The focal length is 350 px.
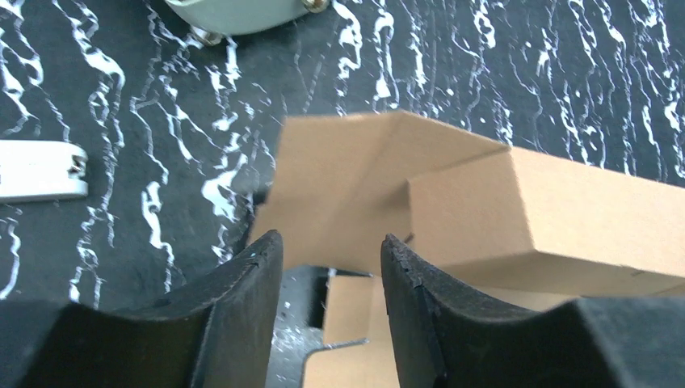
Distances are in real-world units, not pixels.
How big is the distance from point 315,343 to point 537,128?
1.125 feet

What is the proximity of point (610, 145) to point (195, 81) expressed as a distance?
0.490m

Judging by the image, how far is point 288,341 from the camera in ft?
0.969

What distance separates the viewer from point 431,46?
0.374 m

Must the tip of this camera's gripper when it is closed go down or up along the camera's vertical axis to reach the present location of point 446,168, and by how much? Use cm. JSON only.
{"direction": "up", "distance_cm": 3.5}

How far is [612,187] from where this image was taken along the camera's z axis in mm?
203

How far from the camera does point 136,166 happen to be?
27.5cm

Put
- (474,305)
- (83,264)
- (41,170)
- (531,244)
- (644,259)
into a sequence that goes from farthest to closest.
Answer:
(83,264), (41,170), (644,259), (531,244), (474,305)

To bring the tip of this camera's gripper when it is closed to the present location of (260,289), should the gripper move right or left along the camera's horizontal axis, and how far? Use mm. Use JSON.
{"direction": "left", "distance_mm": 20}

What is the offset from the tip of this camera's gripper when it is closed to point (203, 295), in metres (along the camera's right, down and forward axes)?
(-0.028, 0.005, -0.070)

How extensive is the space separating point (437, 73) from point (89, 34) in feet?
1.050

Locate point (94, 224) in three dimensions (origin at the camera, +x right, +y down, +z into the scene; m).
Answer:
(-0.183, 0.020, 0.263)

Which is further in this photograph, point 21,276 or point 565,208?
point 21,276

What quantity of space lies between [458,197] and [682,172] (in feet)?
1.605

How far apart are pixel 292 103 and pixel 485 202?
0.654ft

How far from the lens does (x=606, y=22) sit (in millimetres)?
463

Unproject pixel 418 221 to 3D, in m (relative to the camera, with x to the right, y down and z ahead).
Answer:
(0.050, 0.014, 0.211)

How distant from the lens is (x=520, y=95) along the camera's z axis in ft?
1.322

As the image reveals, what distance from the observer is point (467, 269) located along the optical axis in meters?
0.200

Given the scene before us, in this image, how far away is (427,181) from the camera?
8.46 inches

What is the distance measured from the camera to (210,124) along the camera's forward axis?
0.971ft

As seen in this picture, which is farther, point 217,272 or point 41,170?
point 41,170

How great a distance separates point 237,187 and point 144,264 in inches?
3.68

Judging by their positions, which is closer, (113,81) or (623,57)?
(113,81)

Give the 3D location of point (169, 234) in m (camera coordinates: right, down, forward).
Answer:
(-0.133, 0.029, 0.277)

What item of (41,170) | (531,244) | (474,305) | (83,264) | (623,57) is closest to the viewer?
(474,305)

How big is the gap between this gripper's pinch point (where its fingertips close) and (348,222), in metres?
0.105
